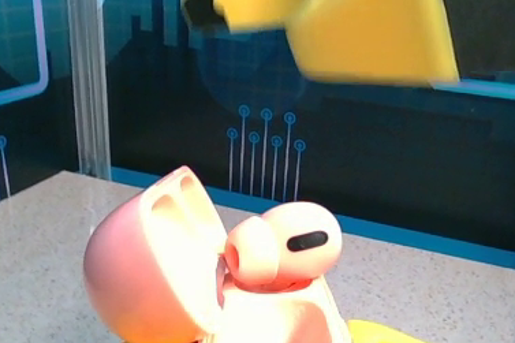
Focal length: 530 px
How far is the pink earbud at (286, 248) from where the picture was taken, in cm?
10.0
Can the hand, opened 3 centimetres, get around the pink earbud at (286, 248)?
yes
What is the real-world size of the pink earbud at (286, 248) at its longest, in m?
0.023
